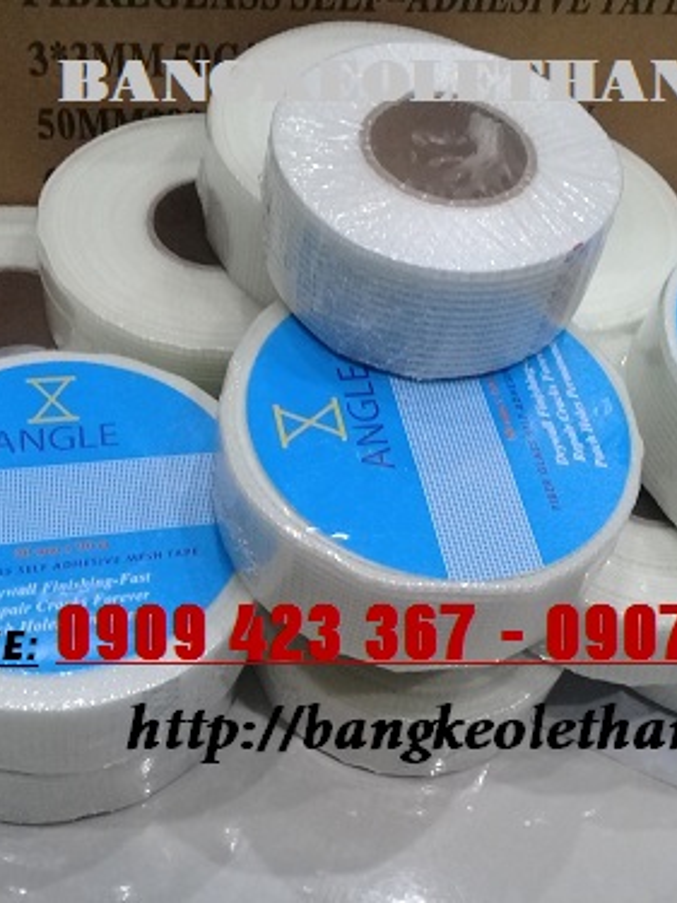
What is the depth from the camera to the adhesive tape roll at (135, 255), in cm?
44.9
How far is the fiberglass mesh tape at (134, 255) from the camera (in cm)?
44.9
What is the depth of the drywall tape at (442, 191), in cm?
37.8
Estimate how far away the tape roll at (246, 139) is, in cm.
46.4
